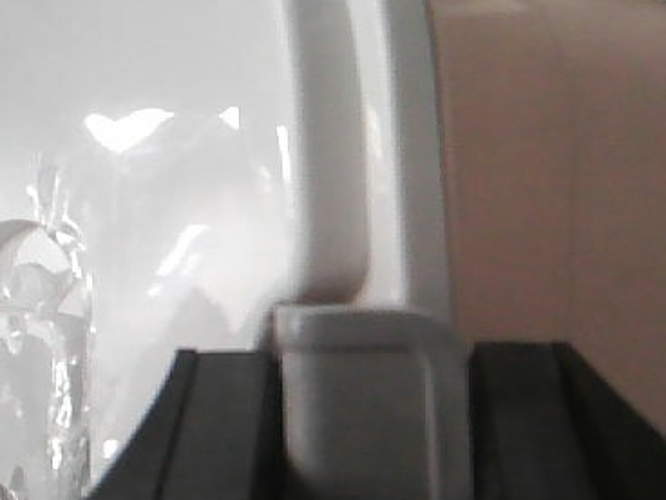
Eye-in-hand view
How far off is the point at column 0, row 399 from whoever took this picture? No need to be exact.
approximately 21 centimeters
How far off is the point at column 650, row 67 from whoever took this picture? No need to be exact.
approximately 15 centimeters
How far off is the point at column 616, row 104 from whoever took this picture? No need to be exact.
approximately 14 centimeters
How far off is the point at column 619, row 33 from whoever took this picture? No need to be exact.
approximately 15 centimeters
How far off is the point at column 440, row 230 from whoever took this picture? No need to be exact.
approximately 12 centimeters
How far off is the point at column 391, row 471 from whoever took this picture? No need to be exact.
approximately 10 centimeters
